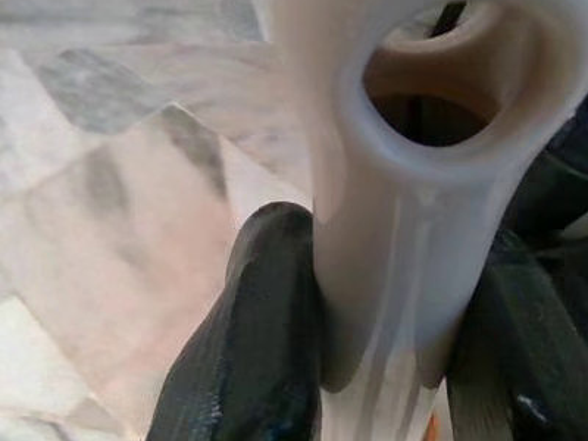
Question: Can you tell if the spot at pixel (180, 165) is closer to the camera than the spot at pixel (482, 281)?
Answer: No

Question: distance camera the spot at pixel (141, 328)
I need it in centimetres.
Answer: 86.5

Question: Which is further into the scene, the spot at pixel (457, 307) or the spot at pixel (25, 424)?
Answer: spot at pixel (25, 424)

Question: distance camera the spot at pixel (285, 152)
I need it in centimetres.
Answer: 110.4

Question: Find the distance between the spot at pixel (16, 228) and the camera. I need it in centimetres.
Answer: 90.4

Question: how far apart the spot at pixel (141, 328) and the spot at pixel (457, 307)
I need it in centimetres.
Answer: 83.8

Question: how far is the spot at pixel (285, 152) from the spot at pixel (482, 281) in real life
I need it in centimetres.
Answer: 103.9

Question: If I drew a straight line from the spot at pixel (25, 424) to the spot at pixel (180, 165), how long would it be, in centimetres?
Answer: 45.7

